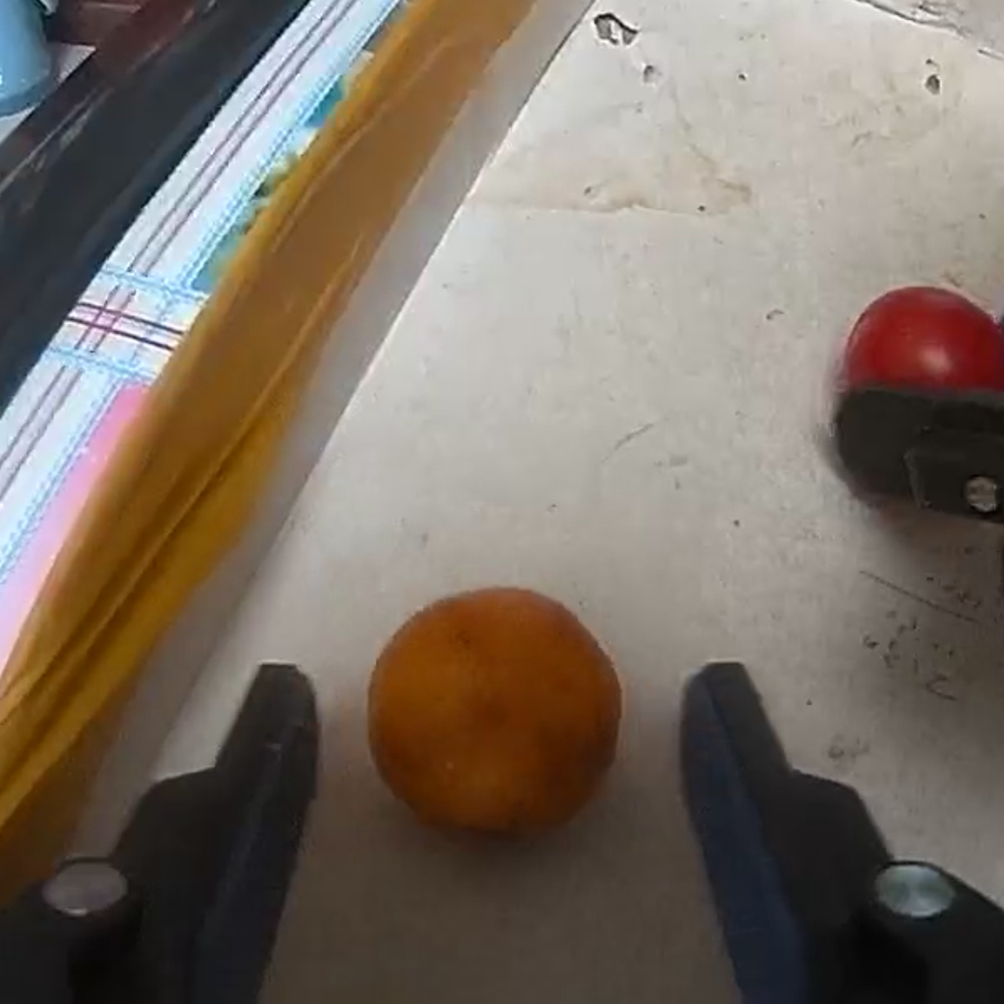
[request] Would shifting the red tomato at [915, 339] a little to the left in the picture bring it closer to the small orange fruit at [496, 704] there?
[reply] Yes
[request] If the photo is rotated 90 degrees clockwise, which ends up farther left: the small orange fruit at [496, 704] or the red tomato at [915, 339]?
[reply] The small orange fruit
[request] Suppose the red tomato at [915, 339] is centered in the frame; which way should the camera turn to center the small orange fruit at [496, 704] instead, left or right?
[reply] Left
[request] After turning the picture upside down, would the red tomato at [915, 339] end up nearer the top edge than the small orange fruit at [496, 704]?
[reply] No
